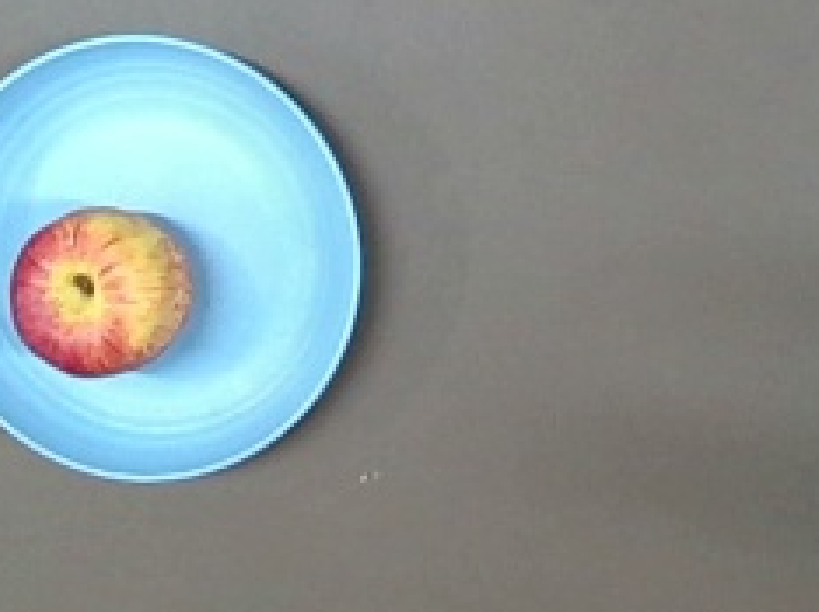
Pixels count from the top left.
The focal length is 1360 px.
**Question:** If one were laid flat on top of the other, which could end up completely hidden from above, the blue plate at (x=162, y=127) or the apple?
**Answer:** the apple

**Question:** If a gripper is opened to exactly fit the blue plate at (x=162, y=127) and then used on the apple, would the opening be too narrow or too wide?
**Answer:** too wide

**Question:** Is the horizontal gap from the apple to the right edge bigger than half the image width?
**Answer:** yes

